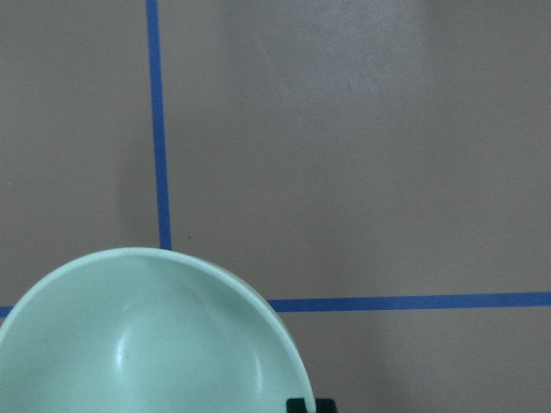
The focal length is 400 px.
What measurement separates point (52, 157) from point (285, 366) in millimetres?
282

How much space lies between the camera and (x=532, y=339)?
28.7cm

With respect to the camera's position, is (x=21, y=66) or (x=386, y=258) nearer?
(x=386, y=258)

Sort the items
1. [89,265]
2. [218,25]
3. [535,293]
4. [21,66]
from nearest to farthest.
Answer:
[89,265] < [535,293] < [218,25] < [21,66]

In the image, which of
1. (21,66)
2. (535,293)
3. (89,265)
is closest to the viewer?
(89,265)

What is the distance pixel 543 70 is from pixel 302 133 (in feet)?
0.588

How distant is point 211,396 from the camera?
190 millimetres

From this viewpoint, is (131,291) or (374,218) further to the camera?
(374,218)

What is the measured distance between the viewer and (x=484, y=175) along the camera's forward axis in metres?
0.292

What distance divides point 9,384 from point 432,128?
0.296 meters

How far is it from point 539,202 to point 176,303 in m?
0.262

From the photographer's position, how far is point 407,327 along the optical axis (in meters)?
0.300

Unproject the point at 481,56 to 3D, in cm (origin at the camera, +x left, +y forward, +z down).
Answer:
(-15.2, 29.2, -11.0)

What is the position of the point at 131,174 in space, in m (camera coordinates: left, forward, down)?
(0.121, 0.333, -0.026)

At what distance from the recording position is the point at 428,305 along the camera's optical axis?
0.298 m

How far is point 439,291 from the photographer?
297 millimetres

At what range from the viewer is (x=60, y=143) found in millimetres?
342

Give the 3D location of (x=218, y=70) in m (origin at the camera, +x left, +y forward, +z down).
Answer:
(0.046, 0.321, -0.109)

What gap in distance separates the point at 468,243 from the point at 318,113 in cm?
15.0

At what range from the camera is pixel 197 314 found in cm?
19.0

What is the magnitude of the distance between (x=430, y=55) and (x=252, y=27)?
0.457ft

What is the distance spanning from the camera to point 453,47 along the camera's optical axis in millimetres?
295
